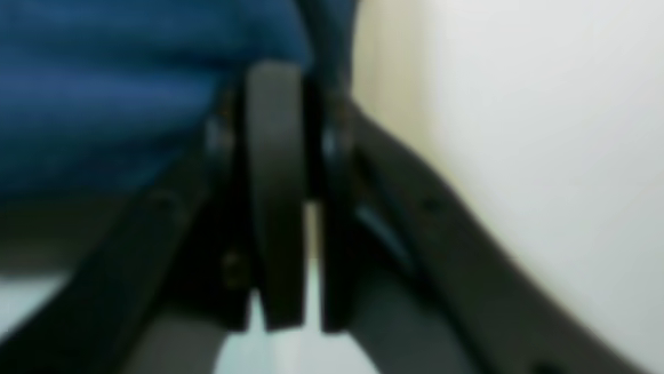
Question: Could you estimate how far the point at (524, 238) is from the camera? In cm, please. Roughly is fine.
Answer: 15 centimeters.

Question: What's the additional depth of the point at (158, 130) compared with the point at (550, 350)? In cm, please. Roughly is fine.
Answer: 6 centimeters.

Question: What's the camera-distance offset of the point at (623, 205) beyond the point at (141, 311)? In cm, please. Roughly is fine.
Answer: 9 centimeters.

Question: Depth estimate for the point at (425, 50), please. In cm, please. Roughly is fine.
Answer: 16 centimeters.

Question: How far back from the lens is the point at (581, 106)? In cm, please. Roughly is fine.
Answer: 16 centimeters.

